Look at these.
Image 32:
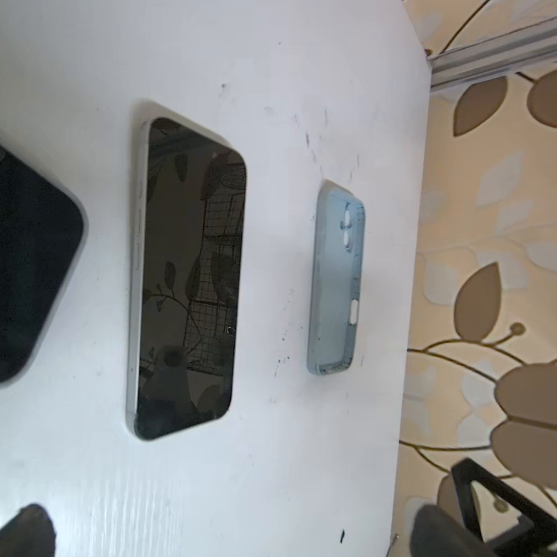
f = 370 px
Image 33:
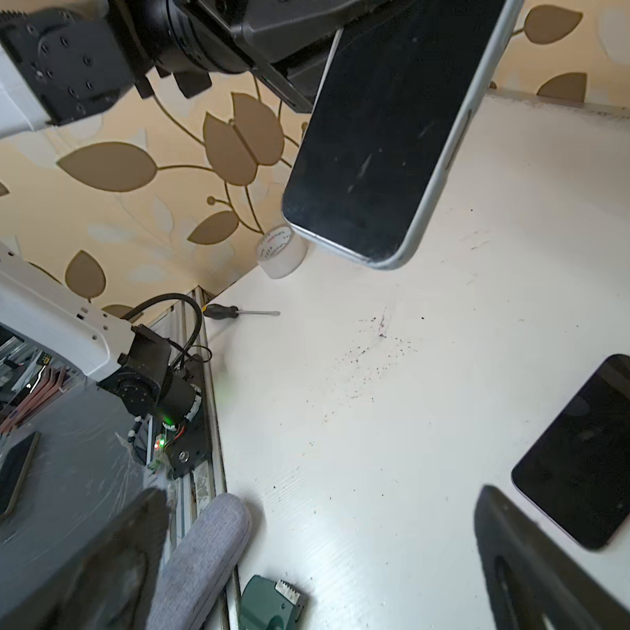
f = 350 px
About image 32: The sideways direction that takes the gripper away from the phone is right.
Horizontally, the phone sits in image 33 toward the right.
